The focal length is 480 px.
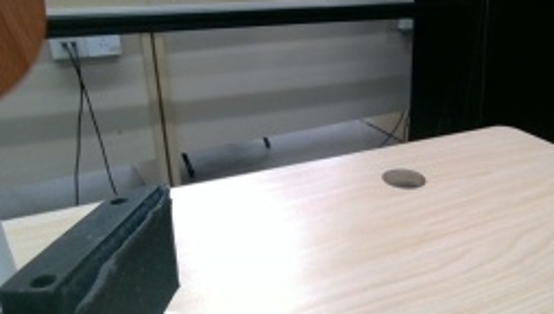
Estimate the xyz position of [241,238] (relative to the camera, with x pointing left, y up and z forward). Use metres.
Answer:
(0.031, -0.073, 0.422)

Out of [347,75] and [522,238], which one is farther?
[347,75]

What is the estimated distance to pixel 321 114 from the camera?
1854 mm

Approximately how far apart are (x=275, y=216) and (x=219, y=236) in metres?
0.059

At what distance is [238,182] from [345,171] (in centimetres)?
12.2

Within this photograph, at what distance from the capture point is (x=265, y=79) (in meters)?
1.690

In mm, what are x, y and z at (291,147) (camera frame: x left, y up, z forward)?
(-74, 45, 2252)

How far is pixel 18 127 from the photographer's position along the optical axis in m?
1.383

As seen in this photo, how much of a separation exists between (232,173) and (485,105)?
104.1cm

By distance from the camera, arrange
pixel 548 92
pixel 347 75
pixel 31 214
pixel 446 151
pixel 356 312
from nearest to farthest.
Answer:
pixel 356 312
pixel 446 151
pixel 548 92
pixel 31 214
pixel 347 75

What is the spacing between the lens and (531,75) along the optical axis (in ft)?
4.754

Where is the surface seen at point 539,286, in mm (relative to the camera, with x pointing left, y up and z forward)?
(-208, -103, 351)

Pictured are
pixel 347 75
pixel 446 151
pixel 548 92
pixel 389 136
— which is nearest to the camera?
pixel 446 151

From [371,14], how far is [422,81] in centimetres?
36.4

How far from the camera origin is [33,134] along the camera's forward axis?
55.43 inches

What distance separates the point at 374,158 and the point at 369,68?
1.377 m

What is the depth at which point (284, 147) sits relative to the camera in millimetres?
2252

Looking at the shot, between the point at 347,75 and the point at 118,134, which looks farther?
the point at 347,75

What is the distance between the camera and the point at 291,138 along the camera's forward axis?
2361 mm

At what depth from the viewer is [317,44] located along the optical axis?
173.8cm

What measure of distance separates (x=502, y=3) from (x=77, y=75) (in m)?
1.291

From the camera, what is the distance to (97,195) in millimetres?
1748
